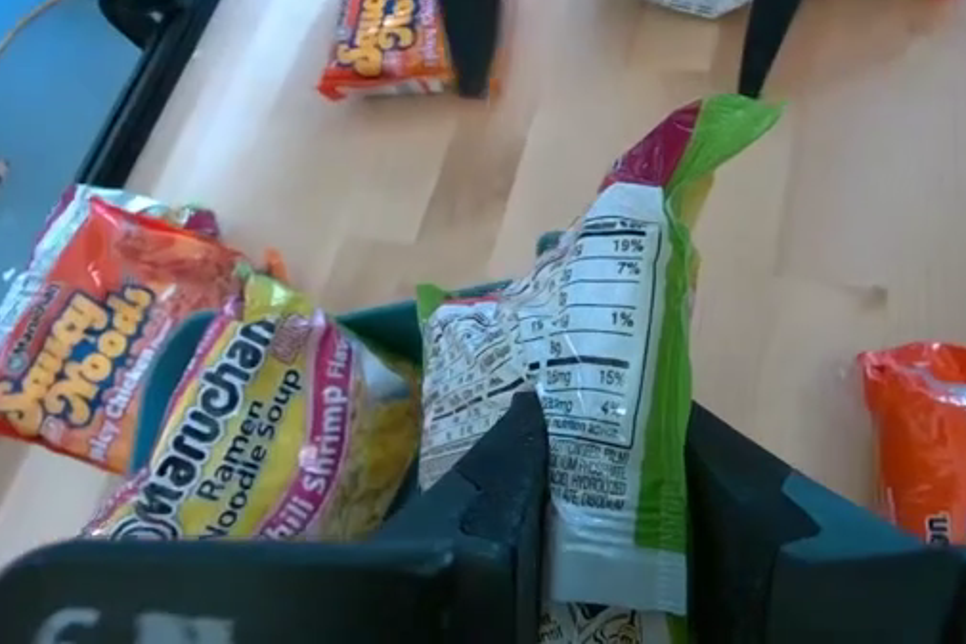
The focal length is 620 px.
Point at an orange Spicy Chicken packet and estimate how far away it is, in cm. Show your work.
Pixel: (142, 272)
Opposite edges: (36, 442), (176, 228)
Size in the image = √((176 − 36)² + (442 − 228)²) = 256 px
True size ≈ 12.9 cm
Depth = focal length × true size ÷ size in the image = 620 × 12.9 ÷ 256 = 31.2 cm
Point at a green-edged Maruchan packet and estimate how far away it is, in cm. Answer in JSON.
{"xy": [576, 335], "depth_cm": 9.7}
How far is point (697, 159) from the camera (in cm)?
11.3
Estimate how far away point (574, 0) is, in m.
0.389
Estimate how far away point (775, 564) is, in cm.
6.0
